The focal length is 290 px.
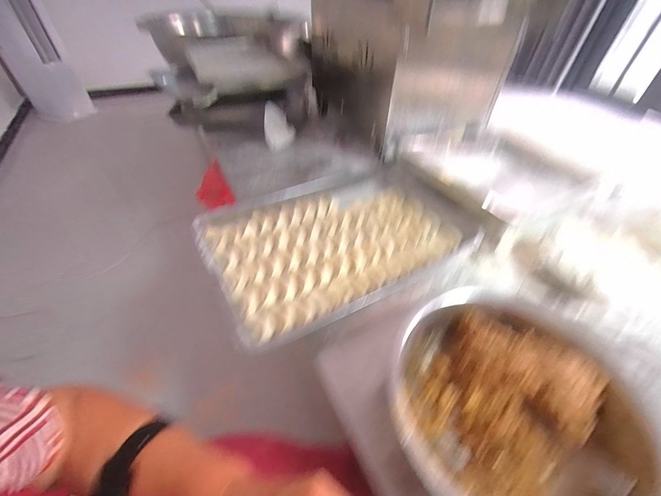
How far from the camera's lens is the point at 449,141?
810 millimetres

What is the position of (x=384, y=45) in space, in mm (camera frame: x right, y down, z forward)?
(141, -534, 773)

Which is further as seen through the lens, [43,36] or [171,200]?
[43,36]

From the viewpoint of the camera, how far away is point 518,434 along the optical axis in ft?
1.089

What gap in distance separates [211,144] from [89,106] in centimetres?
132.9

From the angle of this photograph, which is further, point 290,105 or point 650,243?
point 290,105

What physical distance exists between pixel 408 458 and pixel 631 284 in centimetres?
54.0

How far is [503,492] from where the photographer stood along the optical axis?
1.037 ft

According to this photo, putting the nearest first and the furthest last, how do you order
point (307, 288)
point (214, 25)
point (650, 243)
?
point (307, 288) → point (650, 243) → point (214, 25)

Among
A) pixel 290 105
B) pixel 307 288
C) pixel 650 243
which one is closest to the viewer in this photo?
pixel 307 288

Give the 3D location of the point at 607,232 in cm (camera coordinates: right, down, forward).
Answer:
(54.0, -3.0, 57.1)

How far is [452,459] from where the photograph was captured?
0.352 m

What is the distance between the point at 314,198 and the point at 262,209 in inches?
4.91

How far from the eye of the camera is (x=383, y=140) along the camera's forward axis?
31.68 inches

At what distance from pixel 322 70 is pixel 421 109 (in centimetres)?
49.4

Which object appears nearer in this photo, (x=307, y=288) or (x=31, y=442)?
(x=31, y=442)

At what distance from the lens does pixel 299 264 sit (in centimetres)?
54.7

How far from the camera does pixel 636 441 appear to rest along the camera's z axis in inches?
13.55

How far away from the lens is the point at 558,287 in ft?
1.719

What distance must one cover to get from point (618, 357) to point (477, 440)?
0.306m

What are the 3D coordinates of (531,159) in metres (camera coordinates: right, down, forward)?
(0.610, -0.267, 0.888)

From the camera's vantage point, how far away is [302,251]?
56.8cm

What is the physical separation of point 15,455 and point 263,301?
303mm
